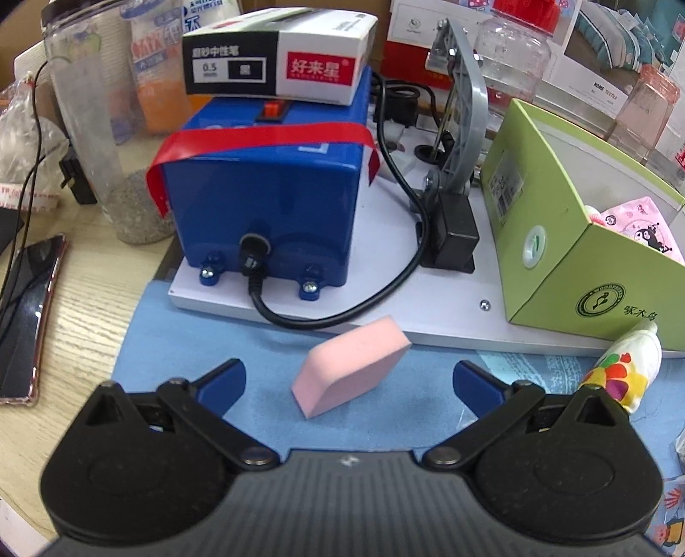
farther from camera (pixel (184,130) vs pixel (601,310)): Pixel (601,310)
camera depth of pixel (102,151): 14 centimetres
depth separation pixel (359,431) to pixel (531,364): 3 centimetres
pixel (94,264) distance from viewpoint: 19 centimetres
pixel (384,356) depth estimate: 12 centimetres
